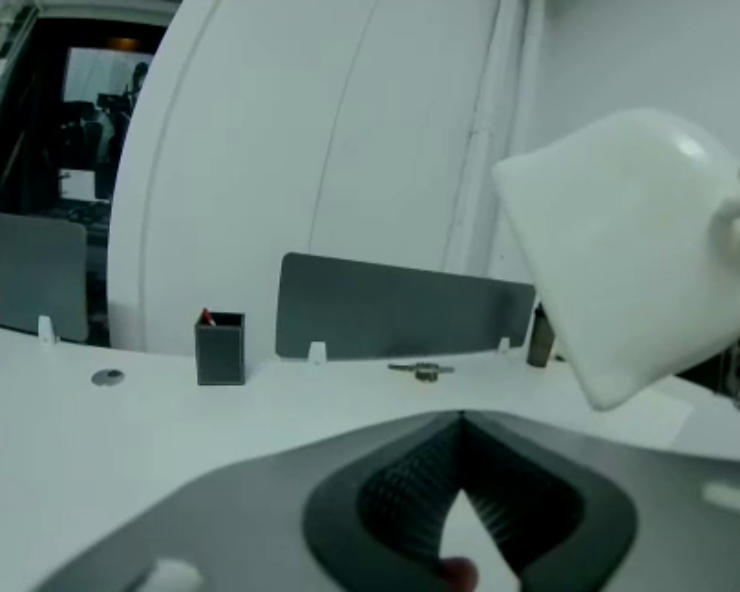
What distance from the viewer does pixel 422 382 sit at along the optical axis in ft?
2.011

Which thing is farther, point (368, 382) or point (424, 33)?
point (424, 33)

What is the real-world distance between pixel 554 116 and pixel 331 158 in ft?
2.963

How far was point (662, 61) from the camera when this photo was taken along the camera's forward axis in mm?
442

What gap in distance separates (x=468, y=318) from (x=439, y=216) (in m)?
0.404

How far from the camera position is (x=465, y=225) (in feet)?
2.918

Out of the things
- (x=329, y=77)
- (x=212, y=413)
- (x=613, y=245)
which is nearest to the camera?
(x=613, y=245)

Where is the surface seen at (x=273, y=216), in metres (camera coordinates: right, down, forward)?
(-0.274, -0.214, 0.762)

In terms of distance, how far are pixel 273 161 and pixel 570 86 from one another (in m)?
1.271

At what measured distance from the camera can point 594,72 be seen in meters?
0.703

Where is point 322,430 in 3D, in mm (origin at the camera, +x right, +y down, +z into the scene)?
(-83, 215, 439)

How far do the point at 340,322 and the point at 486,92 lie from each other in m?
0.960

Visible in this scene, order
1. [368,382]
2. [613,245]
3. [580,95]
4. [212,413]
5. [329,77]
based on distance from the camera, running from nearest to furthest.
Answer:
[613,245] → [212,413] → [368,382] → [329,77] → [580,95]

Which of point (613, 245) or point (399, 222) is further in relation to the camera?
point (399, 222)

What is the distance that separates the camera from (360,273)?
0.626 metres

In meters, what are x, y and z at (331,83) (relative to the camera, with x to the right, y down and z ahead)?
(-0.147, -0.618, 0.704)

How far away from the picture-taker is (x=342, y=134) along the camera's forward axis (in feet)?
2.496

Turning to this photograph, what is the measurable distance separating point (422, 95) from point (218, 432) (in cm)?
104.5

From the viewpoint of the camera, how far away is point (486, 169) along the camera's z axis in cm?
90.5

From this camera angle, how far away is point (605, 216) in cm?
5.9

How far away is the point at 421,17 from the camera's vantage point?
704 millimetres

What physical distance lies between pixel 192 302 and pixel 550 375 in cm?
102.2

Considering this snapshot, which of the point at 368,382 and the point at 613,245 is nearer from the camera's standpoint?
the point at 613,245
